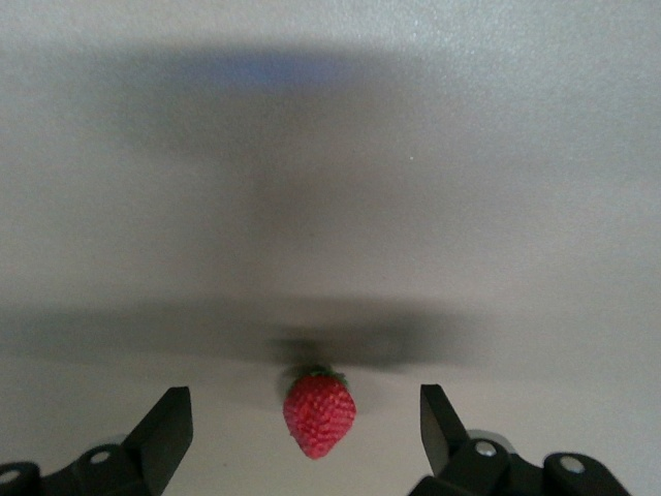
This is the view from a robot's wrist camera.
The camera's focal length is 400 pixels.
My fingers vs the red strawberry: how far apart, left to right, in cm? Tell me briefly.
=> Around 0.6 centimeters right.
